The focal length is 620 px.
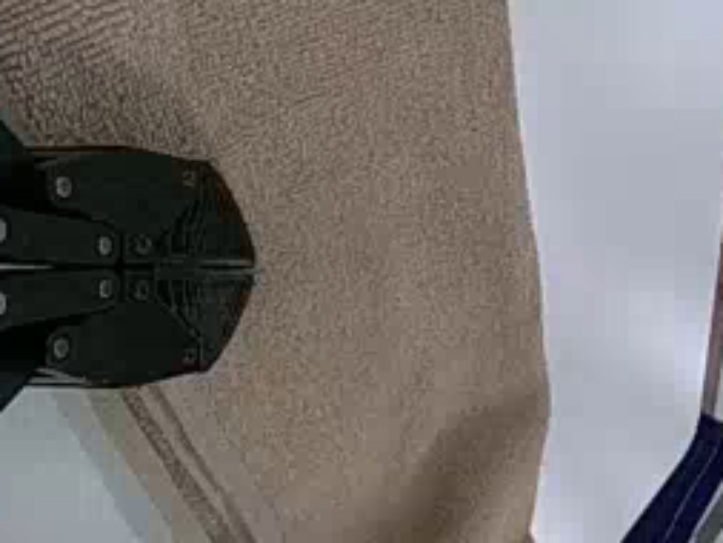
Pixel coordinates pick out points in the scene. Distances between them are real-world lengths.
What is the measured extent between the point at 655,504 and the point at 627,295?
1823 millimetres

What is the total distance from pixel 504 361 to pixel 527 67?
0.540 ft

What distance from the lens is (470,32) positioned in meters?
0.262

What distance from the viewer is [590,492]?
51.6 centimetres

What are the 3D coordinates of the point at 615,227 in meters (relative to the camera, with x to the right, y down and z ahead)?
(0.171, -0.030, 0.396)

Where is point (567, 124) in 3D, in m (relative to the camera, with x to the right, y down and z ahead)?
(0.113, -0.081, 0.326)

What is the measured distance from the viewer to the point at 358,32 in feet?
0.767

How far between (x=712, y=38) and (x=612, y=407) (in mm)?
293

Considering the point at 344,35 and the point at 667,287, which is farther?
the point at 667,287

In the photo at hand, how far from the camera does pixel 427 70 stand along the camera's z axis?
0.843ft

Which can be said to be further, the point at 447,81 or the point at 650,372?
the point at 650,372

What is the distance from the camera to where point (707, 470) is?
77.71 inches

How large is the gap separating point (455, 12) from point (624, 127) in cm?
16.4

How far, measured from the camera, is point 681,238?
1.529 ft

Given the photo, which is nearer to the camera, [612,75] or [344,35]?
[344,35]

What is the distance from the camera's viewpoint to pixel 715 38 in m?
0.394

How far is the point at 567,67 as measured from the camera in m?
0.310
